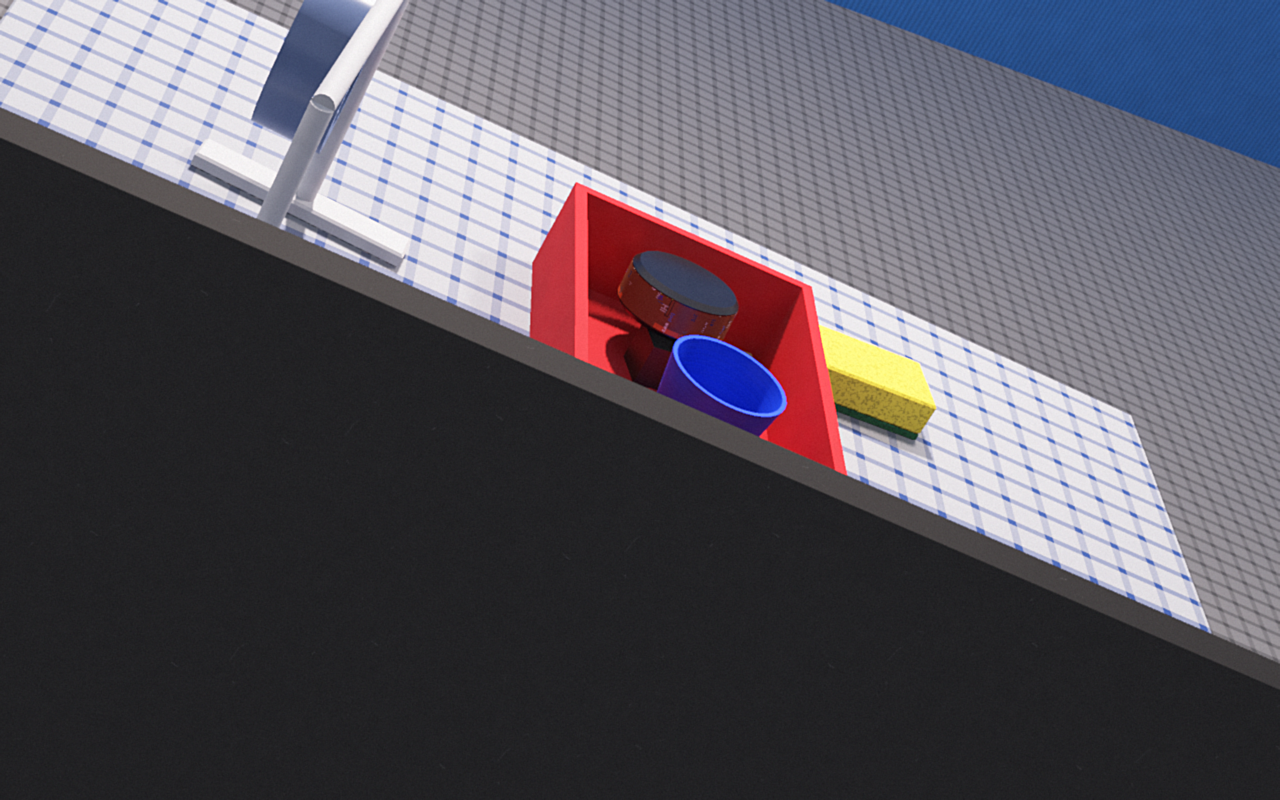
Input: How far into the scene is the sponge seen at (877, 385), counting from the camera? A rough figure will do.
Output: ~6 ft
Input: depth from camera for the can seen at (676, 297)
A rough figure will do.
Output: ~5 ft
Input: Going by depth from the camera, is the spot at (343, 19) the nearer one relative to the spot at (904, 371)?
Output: yes
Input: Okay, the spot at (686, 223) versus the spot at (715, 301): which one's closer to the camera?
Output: the spot at (715, 301)
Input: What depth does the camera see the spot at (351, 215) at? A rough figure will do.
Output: ~5 ft
